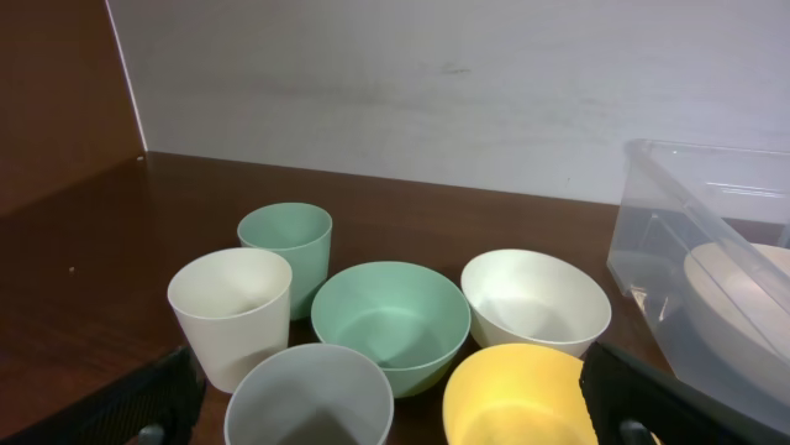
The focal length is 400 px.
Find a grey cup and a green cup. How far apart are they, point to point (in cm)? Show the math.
Grey cup: pixel (311, 399), depth ≈ 23.1 cm
Green cup: pixel (390, 309), depth ≈ 36.8 cm
Offset across the image ≈ 5.0 cm
Depth offset = 36.8 - 23.1 = 13.7 cm
Distance = √(offset across the image² + depth offset²) = √(5.0² + 13.7²) = 14.6 cm
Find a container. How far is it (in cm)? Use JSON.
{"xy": [698, 254], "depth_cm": 28.3}
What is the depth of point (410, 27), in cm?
54.0
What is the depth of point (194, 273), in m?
0.280
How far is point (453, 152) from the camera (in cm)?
61.1
